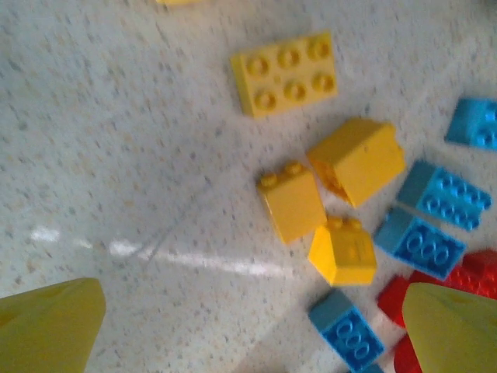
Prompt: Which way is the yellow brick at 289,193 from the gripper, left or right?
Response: right

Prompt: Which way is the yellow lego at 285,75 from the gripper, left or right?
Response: right

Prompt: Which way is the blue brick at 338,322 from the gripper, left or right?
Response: right

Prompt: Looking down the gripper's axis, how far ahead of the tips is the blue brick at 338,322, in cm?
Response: about 8.0 centimeters

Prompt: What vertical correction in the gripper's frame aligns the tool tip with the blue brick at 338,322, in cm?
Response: down by 11.0 centimeters

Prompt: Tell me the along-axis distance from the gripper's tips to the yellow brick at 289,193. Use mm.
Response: about 85 millimeters

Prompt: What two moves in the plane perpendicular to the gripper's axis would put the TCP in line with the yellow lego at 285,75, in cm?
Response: right by 1.5 centimeters; up by 5.4 centimeters

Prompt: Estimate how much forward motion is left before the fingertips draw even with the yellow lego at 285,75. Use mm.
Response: about 87 millimeters

